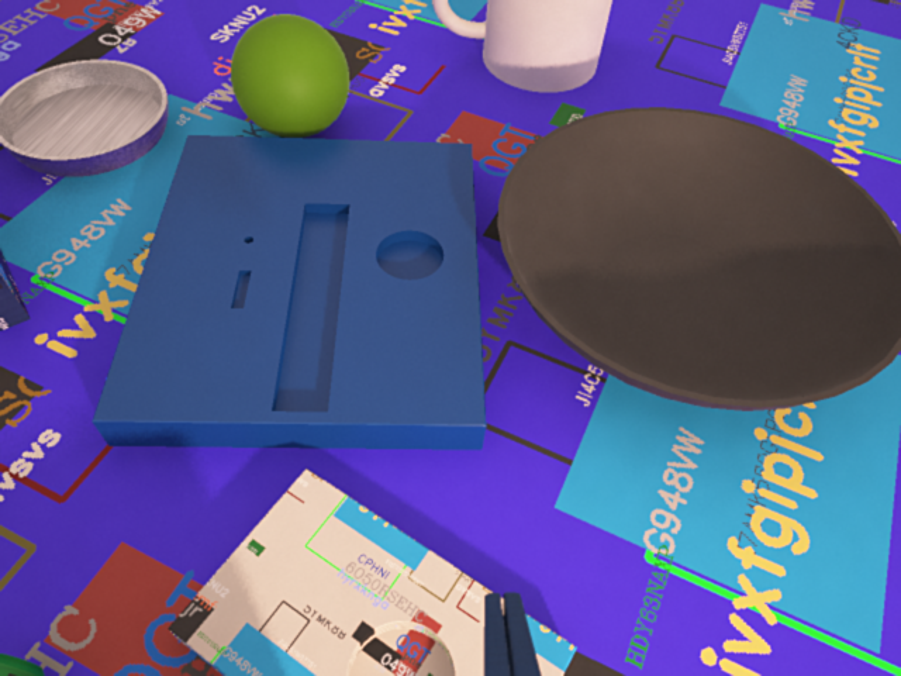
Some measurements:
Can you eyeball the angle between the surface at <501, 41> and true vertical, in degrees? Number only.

0

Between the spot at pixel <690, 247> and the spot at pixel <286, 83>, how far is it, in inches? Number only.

9.2

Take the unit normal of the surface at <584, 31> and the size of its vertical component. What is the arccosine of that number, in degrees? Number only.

90

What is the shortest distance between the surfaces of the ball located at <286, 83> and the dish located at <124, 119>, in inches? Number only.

1.7

